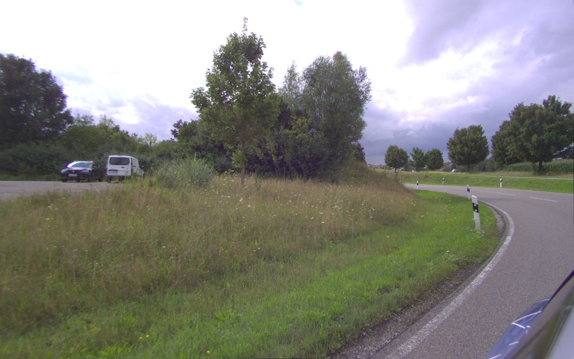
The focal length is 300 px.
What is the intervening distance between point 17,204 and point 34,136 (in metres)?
28.9

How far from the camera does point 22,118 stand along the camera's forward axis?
2699 centimetres

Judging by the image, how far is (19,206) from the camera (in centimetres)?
653

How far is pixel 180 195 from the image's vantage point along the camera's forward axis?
8600mm

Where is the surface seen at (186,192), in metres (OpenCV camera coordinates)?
(-3.28, 0.53, 10.09)

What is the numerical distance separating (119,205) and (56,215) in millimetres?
1184

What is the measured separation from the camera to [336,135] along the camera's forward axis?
82.6ft

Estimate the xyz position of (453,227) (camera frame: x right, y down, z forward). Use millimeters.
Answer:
(5275, 1536, 9168)

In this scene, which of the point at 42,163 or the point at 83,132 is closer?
the point at 42,163

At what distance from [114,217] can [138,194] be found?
150cm

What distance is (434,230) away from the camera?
9.10 m

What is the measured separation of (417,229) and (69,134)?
3431 centimetres

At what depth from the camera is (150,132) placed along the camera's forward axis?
34.2 metres

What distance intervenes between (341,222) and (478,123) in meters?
63.6

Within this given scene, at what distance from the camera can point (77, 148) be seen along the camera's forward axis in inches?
1205

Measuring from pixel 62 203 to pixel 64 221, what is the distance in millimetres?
1290

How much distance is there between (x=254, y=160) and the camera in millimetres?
23577

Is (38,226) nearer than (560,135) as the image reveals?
Yes

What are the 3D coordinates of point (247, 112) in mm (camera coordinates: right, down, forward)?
(-1552, -2664, 12828)

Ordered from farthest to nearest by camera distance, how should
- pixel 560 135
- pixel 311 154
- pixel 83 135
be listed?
pixel 560 135 > pixel 83 135 > pixel 311 154

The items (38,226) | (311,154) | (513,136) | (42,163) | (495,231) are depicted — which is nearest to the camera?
(38,226)

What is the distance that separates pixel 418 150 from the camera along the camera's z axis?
6817 centimetres
